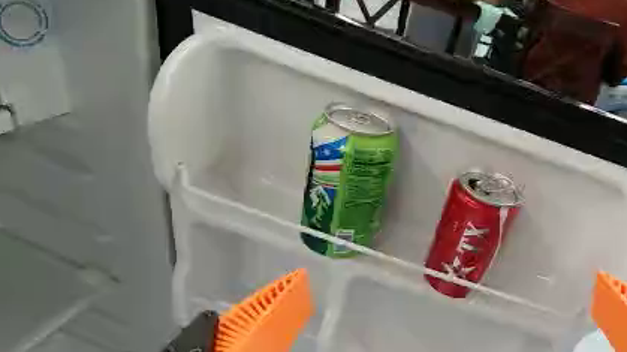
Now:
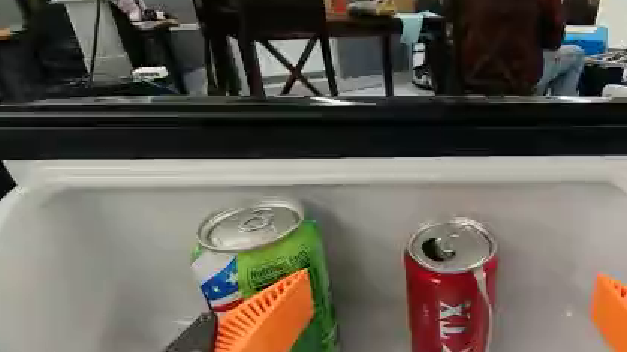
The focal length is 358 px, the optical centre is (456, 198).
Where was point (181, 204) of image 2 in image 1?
[306, 90]
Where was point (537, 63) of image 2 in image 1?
[592, 93]
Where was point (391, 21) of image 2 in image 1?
[471, 6]
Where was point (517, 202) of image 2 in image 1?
[543, 178]
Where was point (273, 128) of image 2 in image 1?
[395, 59]
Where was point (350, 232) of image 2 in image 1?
[414, 156]
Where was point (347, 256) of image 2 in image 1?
[404, 174]
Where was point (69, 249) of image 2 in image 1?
[216, 91]
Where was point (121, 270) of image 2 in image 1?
[239, 122]
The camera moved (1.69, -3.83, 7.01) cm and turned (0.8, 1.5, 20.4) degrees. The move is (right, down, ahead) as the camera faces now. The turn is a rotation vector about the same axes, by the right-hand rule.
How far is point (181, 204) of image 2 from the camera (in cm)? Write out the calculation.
In image 1: (306, 90)
Lens distortion: small
With the camera's turn undone = (306, 90) rotated by (-0.8, -1.5, -20.4) degrees = (268, 155)
Parallax in x = 268 − 181 = 87 px
Pixels from centre = 268 − 456 = -188 px
Depth = (focal length × move right − pixels from centre × move ahead) / parallax = (358 × 1.69 − (-188) × 7.01) / 87 = (605.02 − (-1317.88)) / 87 = 1922.9 / 87 = 22.1 cm
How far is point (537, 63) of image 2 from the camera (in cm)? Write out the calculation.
In image 1: (592, 93)
Lens distortion: small
With the camera's turn undone = (592, 93) rotated by (-0.8, -1.5, -20.4) degrees = (537, 61)
Parallax in y = 61 − 63 = -2 px, too small to triangulate
Estimated depth ≈ 175.6 cm
